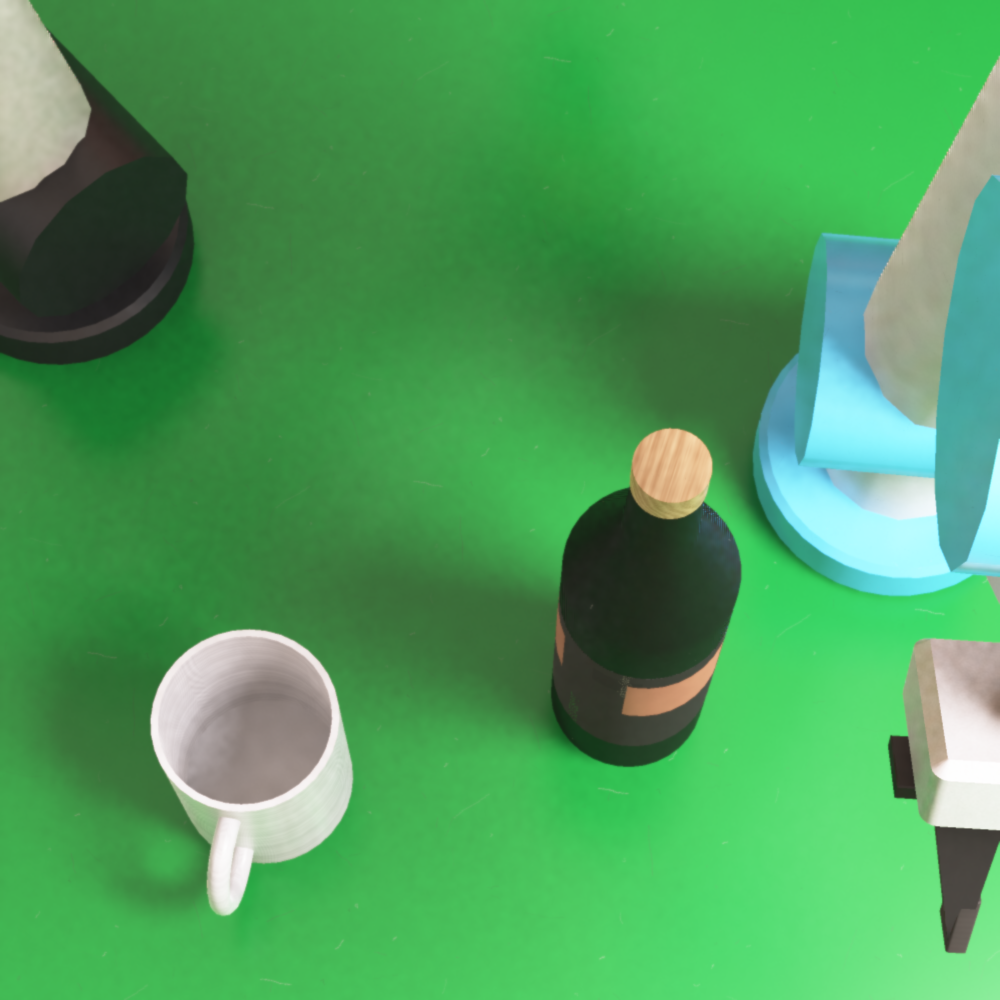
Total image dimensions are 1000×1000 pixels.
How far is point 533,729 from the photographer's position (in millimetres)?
1115

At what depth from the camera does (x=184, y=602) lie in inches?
44.83

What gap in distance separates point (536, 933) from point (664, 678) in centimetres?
17.9

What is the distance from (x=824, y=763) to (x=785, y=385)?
19.2 cm

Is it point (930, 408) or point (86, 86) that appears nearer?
point (930, 408)

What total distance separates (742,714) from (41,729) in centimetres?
34.8

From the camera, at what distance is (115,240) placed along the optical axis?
3.664 feet

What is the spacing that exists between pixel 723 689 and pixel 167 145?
1.404 feet

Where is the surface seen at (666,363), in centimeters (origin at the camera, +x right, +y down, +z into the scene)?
(8.8, -7.2, 118.8)

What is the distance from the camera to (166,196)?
3.678 feet

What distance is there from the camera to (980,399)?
59.4 cm

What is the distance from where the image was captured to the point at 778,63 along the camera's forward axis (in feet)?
4.119

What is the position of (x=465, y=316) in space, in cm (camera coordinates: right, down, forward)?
(-1.8, -9.8, 119.8)

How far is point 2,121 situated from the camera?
1.002 meters

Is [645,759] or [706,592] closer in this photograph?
[706,592]

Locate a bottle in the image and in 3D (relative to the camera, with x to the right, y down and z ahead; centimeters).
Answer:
[644, 607], at (5.9, 4.4, 91.5)

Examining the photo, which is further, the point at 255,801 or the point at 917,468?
the point at 255,801

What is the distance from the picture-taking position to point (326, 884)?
108.7 centimetres
